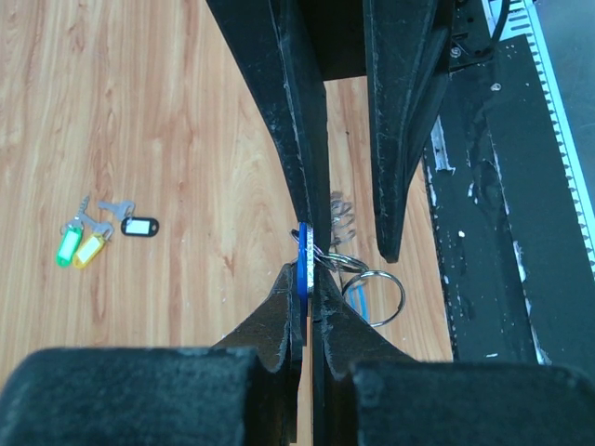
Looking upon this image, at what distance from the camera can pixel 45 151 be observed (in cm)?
52.7

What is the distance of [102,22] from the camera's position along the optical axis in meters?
0.562

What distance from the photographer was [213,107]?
473 millimetres

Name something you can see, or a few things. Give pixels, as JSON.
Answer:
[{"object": "small silver keyring", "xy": [402, 297]}]

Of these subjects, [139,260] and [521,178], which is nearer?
[521,178]

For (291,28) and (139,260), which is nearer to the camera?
(291,28)

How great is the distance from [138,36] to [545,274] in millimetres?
549

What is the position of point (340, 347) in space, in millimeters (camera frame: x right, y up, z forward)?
(9, -25, 78)

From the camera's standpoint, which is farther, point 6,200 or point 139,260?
point 6,200

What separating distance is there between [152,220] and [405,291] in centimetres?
28.0

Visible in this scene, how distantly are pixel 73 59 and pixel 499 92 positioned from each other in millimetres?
541

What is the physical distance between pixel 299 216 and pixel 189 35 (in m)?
0.469

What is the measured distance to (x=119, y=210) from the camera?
46.9cm

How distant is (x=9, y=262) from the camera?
1.623 ft

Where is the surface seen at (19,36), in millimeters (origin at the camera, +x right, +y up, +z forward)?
(-408, 274, 601)

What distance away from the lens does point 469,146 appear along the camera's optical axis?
0.377 m

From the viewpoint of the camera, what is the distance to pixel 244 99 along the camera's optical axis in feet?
1.519

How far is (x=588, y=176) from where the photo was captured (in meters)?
0.340
